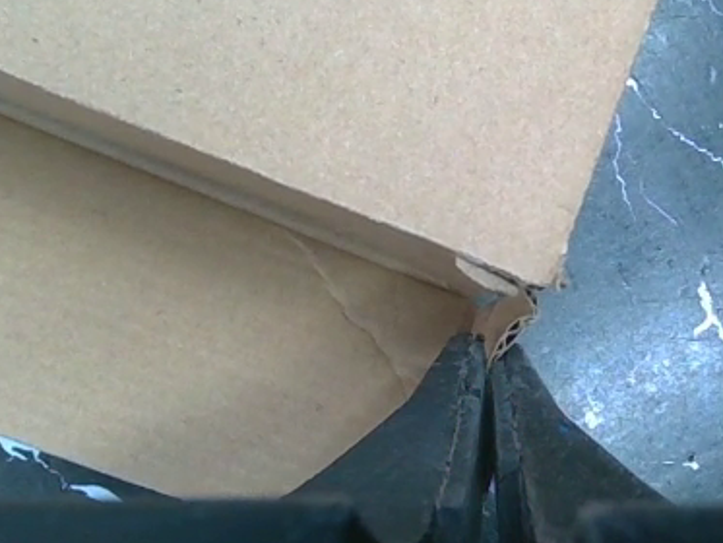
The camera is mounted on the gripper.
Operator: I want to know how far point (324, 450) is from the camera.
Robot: I'd estimate 7.6 inches.
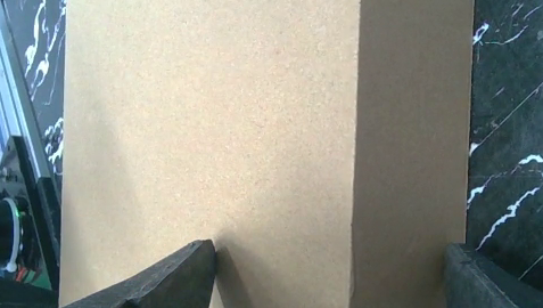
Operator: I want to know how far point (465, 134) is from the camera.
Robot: I'd estimate 5.8 inches.
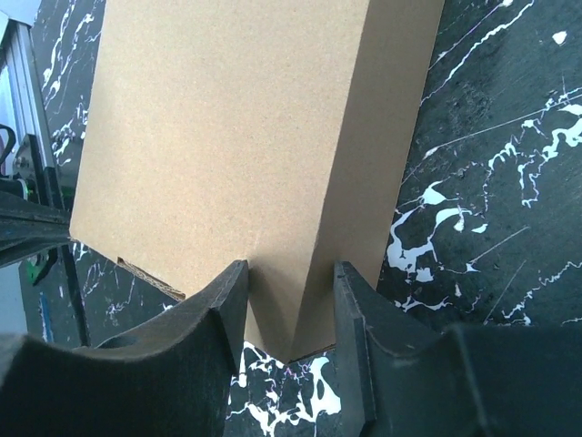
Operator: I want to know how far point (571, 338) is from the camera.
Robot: I'd estimate 1.3 inches.
